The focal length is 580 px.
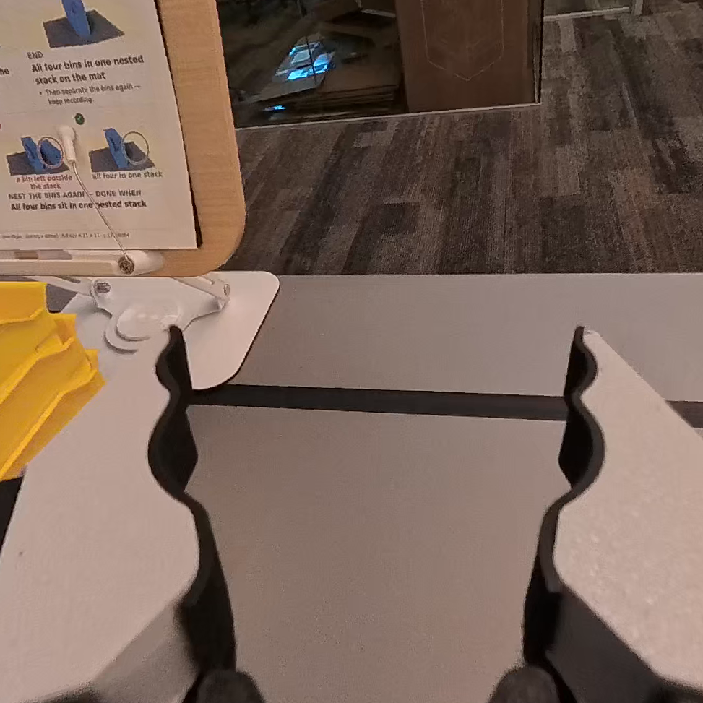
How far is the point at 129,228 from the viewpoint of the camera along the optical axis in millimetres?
400

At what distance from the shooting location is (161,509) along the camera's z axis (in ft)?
0.269

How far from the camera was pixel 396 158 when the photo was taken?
242.5cm

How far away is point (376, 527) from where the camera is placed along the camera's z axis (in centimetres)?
37.4

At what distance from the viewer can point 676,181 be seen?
1.904 metres

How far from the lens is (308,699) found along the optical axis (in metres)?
0.306

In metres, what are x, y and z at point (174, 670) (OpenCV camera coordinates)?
(-0.021, 0.038, 0.070)

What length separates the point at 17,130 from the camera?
1.313 feet

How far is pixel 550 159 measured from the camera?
2.175m

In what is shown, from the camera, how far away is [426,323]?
20.23 inches

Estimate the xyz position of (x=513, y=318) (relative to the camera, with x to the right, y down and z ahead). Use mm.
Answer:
(143, -28, 498)

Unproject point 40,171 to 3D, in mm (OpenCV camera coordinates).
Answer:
(-205, -119, 407)
